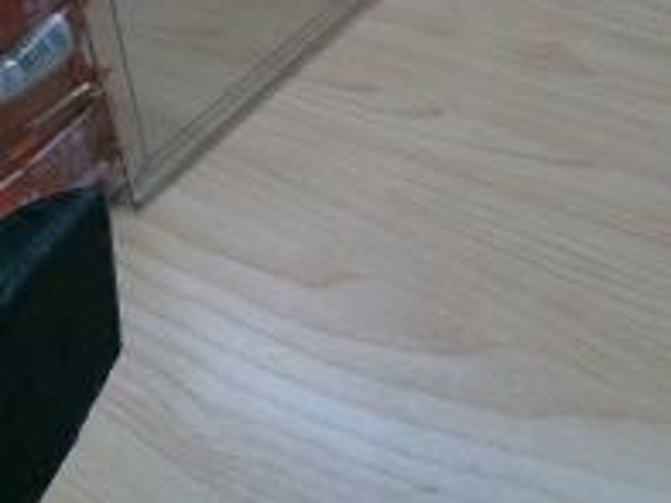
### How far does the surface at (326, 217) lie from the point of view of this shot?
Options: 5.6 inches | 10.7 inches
10.7 inches

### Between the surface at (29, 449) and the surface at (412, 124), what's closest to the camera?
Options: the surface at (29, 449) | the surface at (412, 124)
the surface at (29, 449)

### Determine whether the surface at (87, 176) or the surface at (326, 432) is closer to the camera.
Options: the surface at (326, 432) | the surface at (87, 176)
the surface at (326, 432)

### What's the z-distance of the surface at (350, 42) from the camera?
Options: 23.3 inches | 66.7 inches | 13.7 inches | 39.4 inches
13.7 inches

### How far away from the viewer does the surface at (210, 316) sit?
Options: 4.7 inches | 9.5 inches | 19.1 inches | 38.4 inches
9.5 inches

